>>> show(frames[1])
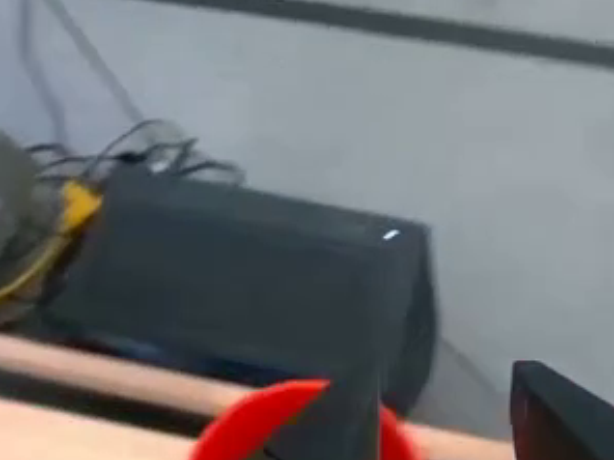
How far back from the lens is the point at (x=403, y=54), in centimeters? Its depth is about 159 cm.
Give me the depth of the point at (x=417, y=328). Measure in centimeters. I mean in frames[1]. Depth: 92 cm.
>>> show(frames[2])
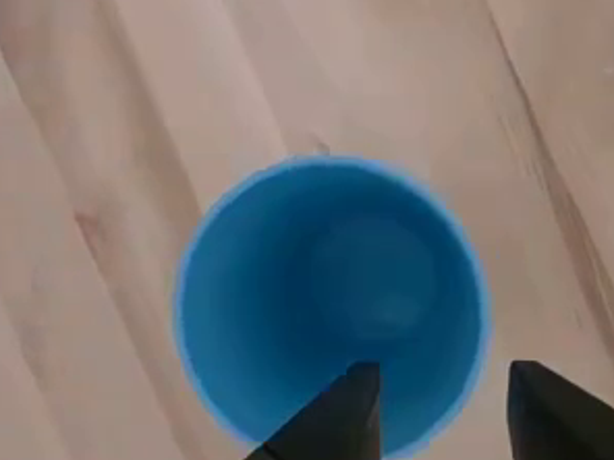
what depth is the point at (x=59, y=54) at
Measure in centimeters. Approximately 29 cm.
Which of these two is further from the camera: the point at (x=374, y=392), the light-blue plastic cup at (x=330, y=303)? That's the light-blue plastic cup at (x=330, y=303).
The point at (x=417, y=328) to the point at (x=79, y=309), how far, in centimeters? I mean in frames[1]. Straight line: 45 cm.
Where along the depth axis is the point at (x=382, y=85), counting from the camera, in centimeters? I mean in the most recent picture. The depth is 26 cm.
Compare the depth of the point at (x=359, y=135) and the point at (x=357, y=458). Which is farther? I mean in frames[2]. The farther one is the point at (x=359, y=135).
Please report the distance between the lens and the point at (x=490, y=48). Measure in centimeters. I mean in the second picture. It's roughly 25 cm from the lens.
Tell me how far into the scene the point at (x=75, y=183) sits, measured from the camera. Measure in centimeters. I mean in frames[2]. The camera is 29 cm from the point at (x=75, y=183).
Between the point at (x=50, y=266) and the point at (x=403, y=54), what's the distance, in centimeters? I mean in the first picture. Estimated: 90 cm.
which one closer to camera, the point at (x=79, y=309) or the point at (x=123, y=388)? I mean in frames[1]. The point at (x=123, y=388) is closest.
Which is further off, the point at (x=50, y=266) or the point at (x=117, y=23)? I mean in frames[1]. The point at (x=117, y=23) is further.
